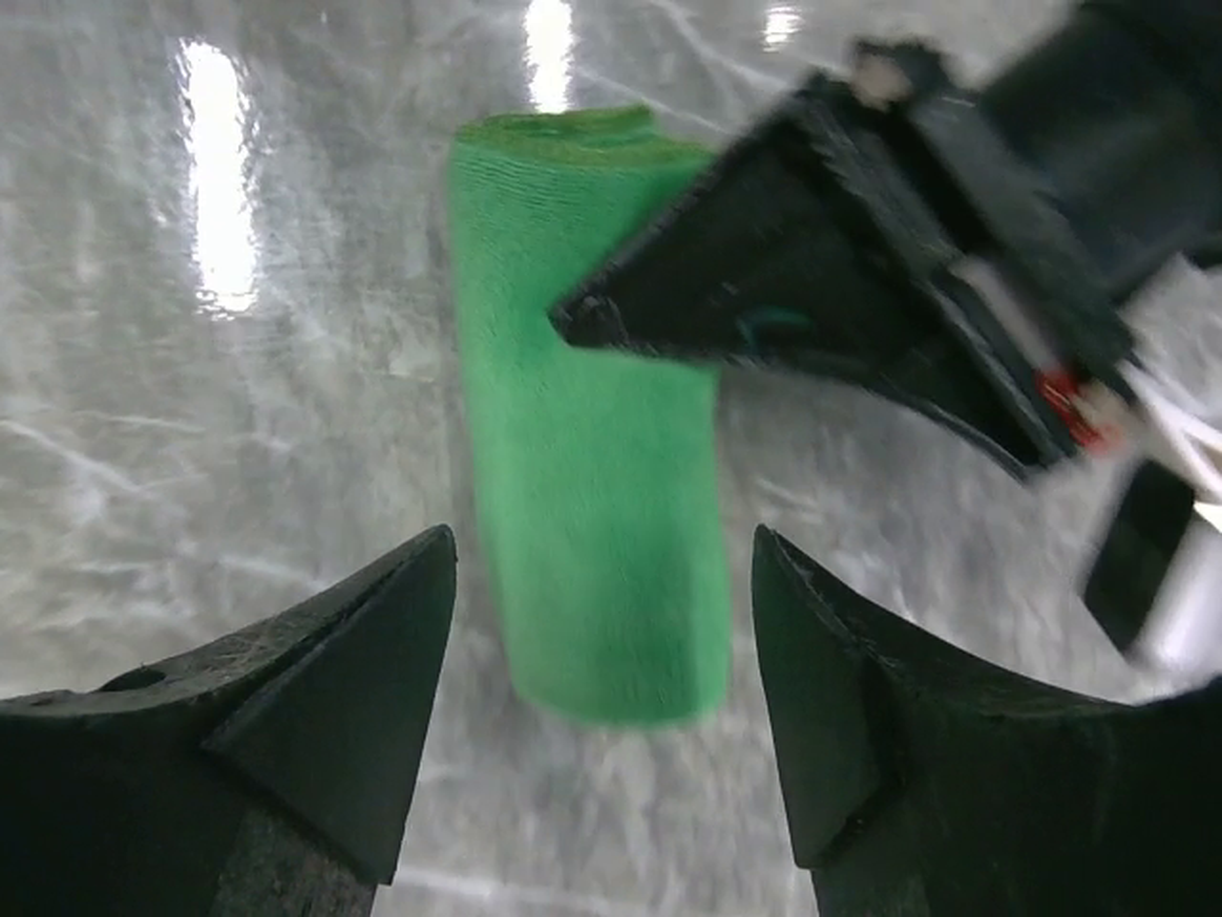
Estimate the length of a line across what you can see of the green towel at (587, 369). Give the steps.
Real size ≈ 16.8 cm
Edge pixels: (576, 114), (604, 723)
Apparent size = √((604 − 576)² + (723 − 114)²) = 610 px
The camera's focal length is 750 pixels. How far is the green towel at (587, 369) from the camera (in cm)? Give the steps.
Distance from the camera = focal length × real size ÷ apparent size = 750 × 16.8 ÷ 610 = 20.7 cm
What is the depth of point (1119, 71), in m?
0.145
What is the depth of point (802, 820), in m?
0.105
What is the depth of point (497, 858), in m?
0.248
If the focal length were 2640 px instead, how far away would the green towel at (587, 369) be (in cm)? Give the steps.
Distance from the camera = focal length × real size ÷ apparent size = 2640 × 16.8 ÷ 610 = 72.7 cm
